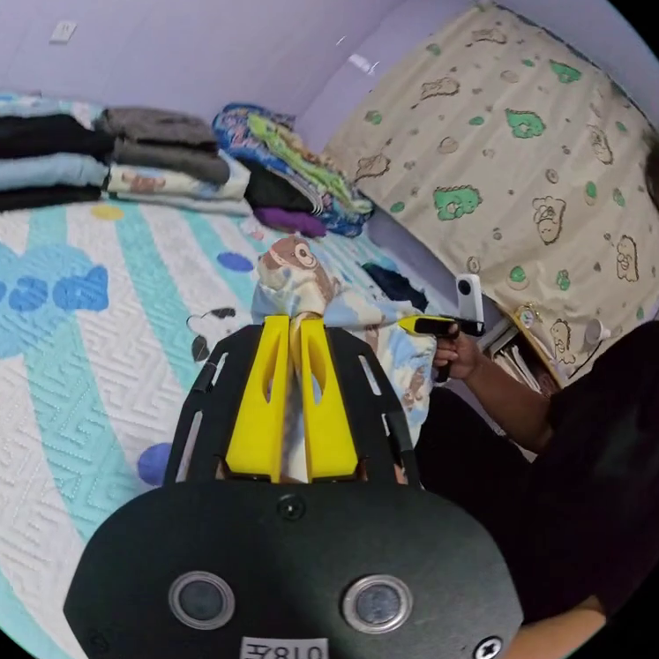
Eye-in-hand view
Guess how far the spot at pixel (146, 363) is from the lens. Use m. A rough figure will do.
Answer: Looks like 0.22 meters.
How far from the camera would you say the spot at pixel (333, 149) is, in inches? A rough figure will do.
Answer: Close to 54 inches.
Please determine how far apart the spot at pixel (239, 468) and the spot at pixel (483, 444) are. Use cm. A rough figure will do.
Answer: That's roughly 64 centimeters.
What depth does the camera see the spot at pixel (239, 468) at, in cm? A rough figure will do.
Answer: Around 6 centimeters.
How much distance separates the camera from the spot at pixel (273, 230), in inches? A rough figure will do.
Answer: It's 29 inches away.
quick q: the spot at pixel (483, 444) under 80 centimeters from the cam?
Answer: Yes
